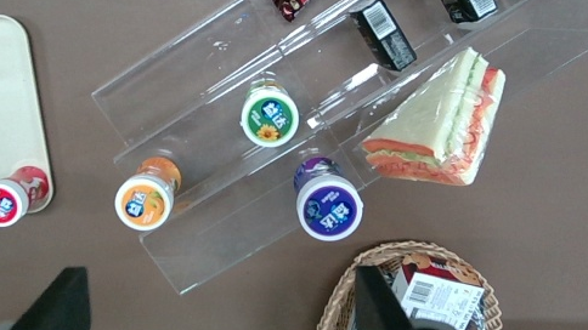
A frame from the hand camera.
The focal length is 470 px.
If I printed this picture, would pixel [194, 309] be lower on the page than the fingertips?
Yes.
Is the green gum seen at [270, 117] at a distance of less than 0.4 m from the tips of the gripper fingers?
Yes.
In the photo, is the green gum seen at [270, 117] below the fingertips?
No.
